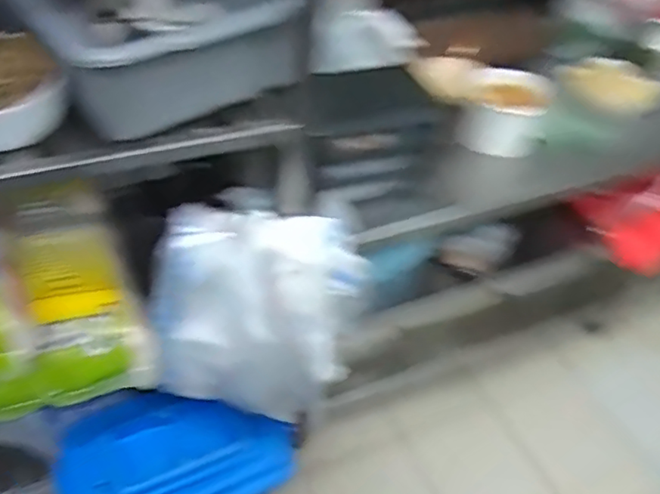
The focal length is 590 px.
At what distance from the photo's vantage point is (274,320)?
93.3 cm

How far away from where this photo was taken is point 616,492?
1587mm

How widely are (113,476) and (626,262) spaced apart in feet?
4.410

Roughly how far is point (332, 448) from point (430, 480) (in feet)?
0.883

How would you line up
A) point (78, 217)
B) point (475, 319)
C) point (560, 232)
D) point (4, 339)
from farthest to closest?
point (475, 319), point (560, 232), point (78, 217), point (4, 339)

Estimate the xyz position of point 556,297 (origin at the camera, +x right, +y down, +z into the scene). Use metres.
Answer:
(0.653, 0.153, 1.827)

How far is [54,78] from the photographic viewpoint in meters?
0.722

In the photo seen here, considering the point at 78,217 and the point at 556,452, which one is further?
the point at 556,452

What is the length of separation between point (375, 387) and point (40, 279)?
92.5 centimetres

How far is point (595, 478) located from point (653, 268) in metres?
0.579

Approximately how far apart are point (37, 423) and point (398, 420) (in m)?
0.921

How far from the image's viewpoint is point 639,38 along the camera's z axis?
1426mm

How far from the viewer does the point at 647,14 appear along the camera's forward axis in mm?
1400

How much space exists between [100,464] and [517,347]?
1.226 metres

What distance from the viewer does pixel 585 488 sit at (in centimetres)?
158.5

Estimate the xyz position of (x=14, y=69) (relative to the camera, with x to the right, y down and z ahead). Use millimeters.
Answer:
(-402, -226, 741)

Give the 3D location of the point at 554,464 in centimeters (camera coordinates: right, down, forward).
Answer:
(58.9, 58.0, 160.5)

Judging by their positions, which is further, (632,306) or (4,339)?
(632,306)

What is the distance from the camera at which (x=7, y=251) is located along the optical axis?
0.942 meters

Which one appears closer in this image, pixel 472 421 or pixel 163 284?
pixel 163 284

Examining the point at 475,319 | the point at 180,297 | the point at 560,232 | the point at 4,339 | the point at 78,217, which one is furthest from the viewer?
the point at 475,319

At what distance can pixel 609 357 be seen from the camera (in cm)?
182.0

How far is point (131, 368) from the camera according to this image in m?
1.029
